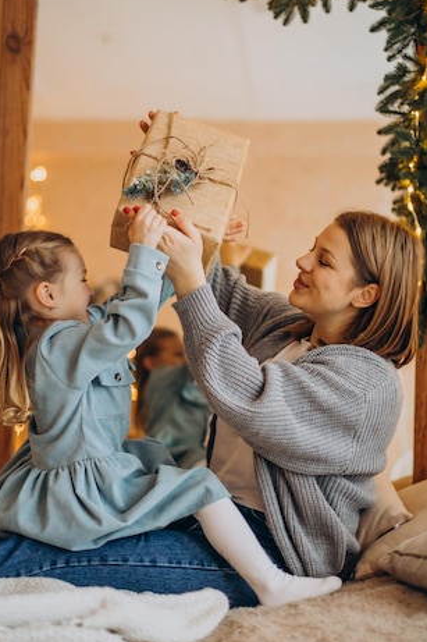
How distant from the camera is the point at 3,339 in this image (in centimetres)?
174

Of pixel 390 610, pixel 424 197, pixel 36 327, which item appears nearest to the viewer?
pixel 390 610

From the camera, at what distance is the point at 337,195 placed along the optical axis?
254cm

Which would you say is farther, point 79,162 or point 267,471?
point 79,162

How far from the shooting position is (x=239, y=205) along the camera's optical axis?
262cm

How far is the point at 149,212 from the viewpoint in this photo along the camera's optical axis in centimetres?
163

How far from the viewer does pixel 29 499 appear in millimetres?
1622

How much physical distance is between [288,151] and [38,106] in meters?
0.78

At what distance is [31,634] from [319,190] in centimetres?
170

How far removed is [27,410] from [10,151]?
1.01m

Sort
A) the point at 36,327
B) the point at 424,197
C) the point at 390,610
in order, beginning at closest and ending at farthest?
the point at 390,610 → the point at 36,327 → the point at 424,197

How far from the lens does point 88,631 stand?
123 centimetres

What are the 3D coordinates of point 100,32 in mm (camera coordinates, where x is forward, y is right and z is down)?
(2556, -348, -888)

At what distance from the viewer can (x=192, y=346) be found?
5.38 feet

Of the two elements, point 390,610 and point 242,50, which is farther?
point 242,50

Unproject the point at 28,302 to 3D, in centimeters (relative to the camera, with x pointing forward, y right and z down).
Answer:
(173, -38, -4)

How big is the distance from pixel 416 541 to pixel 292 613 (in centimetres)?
27

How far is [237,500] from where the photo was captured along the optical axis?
5.75 feet

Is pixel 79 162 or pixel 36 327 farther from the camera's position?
pixel 79 162

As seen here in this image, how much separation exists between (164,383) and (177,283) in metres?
1.21

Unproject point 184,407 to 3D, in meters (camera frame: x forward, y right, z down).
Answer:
(2.80, -0.10, 0.28)

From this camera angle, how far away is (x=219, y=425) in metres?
1.89

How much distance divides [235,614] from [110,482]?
0.34m
